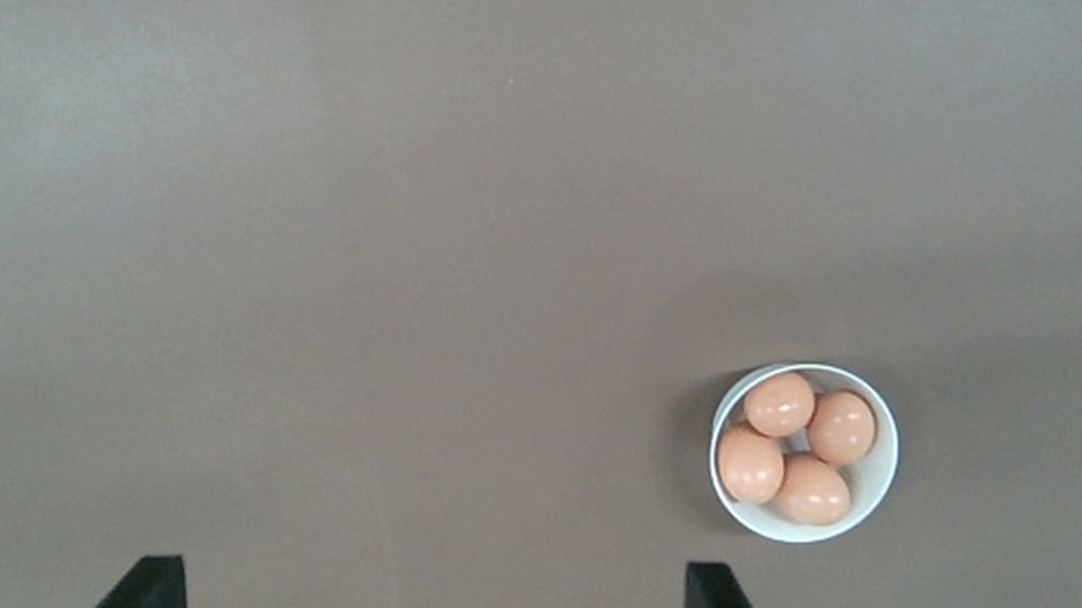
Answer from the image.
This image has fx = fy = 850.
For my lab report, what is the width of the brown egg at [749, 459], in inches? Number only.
1.5

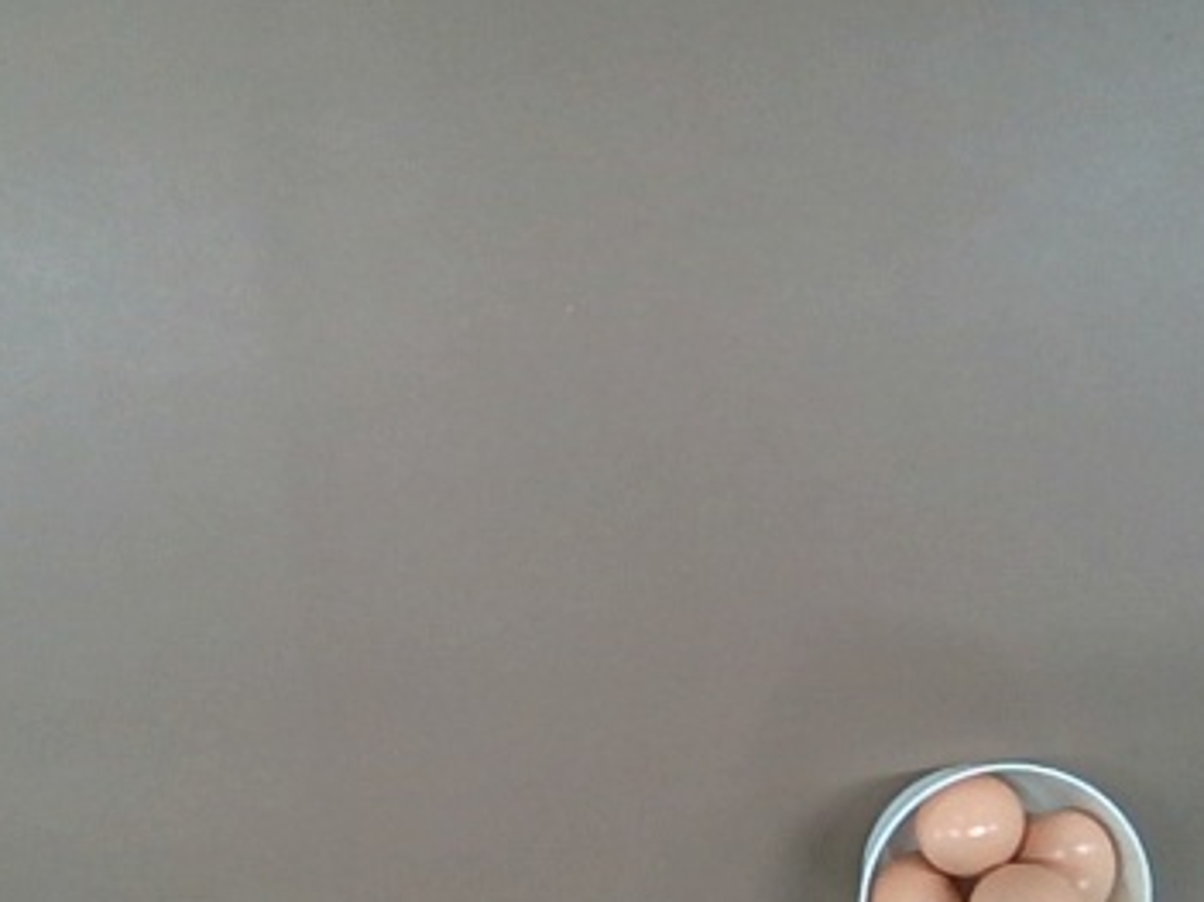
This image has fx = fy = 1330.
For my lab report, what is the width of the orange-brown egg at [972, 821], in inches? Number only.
1.8

